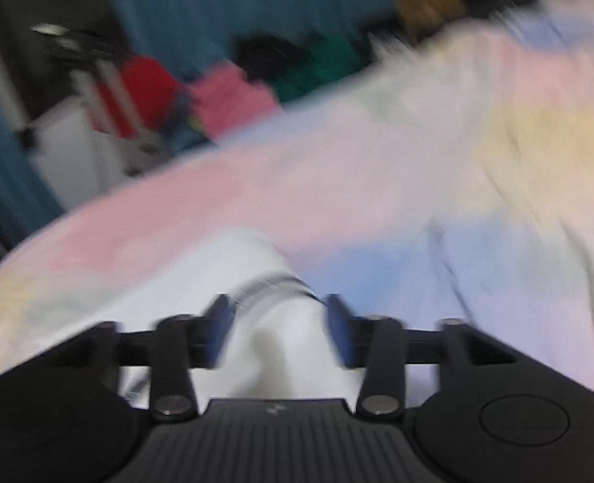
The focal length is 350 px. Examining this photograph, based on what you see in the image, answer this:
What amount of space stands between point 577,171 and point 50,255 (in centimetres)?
76.5

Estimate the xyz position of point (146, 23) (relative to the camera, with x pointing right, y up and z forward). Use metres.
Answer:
(-0.637, 0.930, 1.210)

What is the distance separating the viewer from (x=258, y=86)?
4.055 ft

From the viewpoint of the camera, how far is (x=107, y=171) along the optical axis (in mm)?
1593

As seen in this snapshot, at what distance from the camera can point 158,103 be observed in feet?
3.87

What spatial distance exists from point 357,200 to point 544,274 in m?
0.20

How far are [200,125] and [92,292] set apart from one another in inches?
39.82

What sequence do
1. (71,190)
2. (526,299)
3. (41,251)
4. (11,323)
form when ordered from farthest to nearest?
(71,190), (41,251), (11,323), (526,299)

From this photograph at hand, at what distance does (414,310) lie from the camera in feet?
0.80

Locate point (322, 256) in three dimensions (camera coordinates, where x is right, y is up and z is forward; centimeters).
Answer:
(2.3, -1.4, 31.9)

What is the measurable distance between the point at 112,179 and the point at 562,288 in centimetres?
185.2

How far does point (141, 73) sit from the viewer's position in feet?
3.61

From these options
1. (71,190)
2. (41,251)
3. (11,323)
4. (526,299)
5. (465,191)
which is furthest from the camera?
(71,190)

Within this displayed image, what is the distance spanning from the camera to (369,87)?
57.9 centimetres

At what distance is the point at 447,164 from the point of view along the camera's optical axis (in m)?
0.36

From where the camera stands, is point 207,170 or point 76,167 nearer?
point 207,170

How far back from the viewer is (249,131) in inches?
23.45

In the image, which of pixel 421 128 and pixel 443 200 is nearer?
pixel 443 200

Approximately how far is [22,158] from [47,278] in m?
1.37

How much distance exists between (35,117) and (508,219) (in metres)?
2.04

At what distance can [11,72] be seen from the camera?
4.089 ft

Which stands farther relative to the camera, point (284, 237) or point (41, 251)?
point (41, 251)

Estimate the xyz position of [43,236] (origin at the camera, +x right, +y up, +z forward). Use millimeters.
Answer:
(-487, 4, 559)
